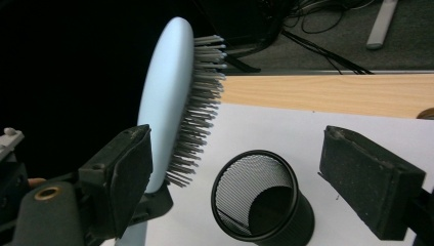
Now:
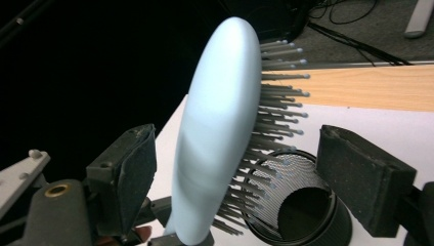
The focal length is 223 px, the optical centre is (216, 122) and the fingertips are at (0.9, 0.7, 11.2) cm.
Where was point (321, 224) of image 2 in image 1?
[285, 219]
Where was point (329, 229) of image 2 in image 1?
[291, 222]
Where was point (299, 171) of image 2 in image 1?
[267, 171]
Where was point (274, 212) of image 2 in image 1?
[245, 211]
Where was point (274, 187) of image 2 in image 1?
[245, 186]
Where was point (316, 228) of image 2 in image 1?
[280, 222]
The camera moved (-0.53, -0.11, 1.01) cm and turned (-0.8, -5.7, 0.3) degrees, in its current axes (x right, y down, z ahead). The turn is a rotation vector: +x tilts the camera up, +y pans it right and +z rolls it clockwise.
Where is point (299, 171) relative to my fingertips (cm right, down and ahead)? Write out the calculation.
Same point in image 1: (267, 171)
Lens distortion: small
Without the rotation = (267, 171) rotated by (0.8, 5.7, -0.3) degrees = (291, 169)
Shift in x = 291 − 299 = -8 px, too small to triangulate
Depth ≈ 24.6 cm
Right of the camera = (x − centre x) × depth ÷ focal length = (299 − 216) × 24.6 ÷ 223 = 9.2 cm
Down from the camera = (y − centre y) × depth ÷ focal length = (171 − 122) × 24.6 ÷ 223 = 5.4 cm
From the fingertips = (right, down, depth) − fingertips = (9.2, 5.4, 24.6) − (0.9, 0.7, 11.2) = (8.3, 4.7, 13.4) cm
Between the fingers? no
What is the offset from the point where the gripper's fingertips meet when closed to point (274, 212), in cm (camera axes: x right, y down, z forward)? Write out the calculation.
Same point in image 1: (245, 211)
Lens distortion: small
Without the rotation = (245, 211) rotated by (0.8, 5.7, -0.3) degrees = (268, 209)
Shift in x = 268 − 274 = -6 px, too small to triangulate
Depth ≈ 27.8 cm
Right of the camera = (x − centre x) × depth ÷ focal length = (274 − 216) × 27.8 ÷ 223 = 7.2 cm
Down from the camera = (y − centre y) × depth ÷ focal length = (212 − 122) × 27.8 ÷ 223 = 11.2 cm
From the fingertips = (right, down, depth) − fingertips = (7.2, 11.2, 27.8) − (0.9, 0.7, 11.2) = (6.3, 10.5, 16.6) cm
Between the fingers? no
